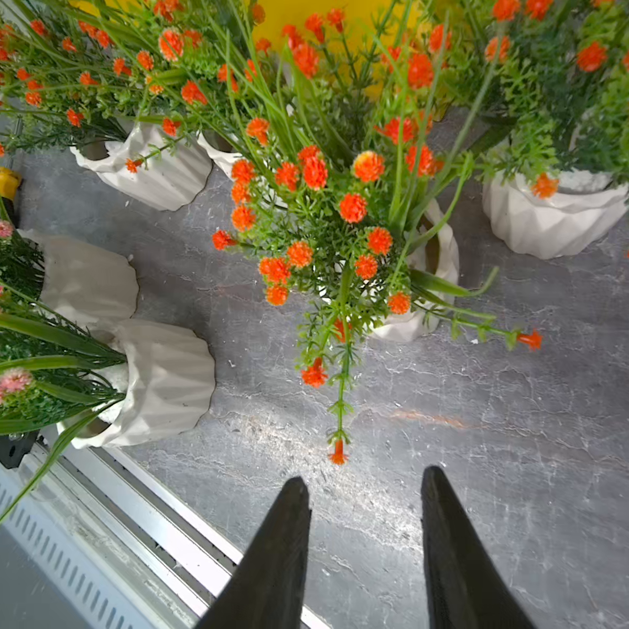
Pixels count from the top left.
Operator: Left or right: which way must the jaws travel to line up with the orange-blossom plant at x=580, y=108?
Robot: right
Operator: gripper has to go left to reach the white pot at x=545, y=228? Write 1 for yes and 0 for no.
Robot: 0
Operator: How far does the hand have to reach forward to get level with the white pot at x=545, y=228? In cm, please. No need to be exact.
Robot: 14 centimetres
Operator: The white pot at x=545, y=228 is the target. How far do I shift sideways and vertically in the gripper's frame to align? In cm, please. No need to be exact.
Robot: right 11 centimetres / up 3 centimetres
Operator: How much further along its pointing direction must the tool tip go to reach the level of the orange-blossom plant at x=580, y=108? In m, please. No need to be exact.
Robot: 0.09 metres
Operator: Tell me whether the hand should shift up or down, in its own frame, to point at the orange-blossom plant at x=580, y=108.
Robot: up
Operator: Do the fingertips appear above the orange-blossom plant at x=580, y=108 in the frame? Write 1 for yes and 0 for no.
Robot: 0
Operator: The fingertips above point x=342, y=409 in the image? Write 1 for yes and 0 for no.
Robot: 0
